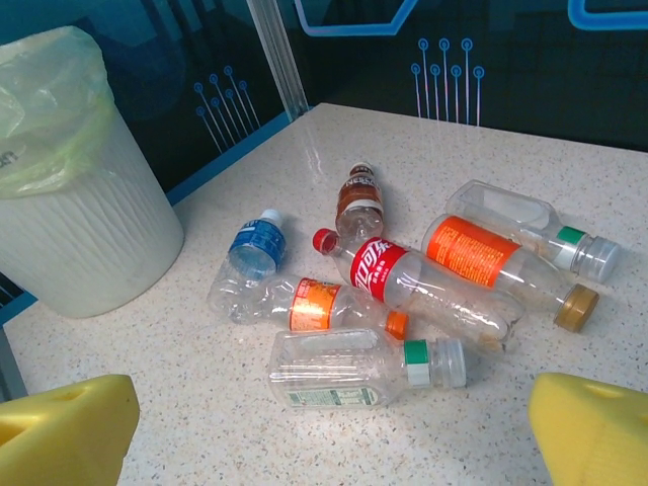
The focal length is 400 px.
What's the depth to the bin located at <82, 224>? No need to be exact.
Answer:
45 centimeters
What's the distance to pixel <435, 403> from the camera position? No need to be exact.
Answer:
34 centimeters
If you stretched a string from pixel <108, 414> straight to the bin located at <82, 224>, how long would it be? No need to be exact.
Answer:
44 centimeters
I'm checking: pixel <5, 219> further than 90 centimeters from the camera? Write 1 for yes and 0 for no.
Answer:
0
